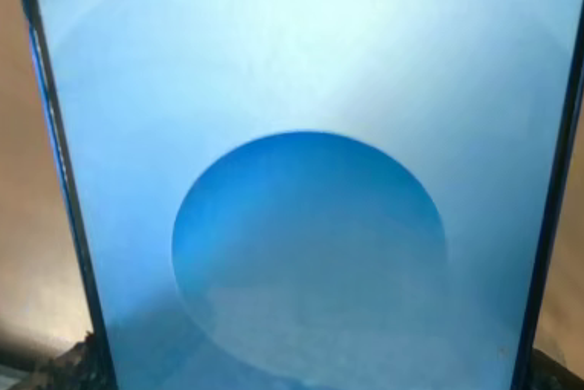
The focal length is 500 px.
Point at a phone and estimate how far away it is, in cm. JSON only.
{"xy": [311, 74], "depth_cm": 6.8}
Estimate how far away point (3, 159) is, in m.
0.26
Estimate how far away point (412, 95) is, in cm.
6.8
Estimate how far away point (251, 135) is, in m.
0.07
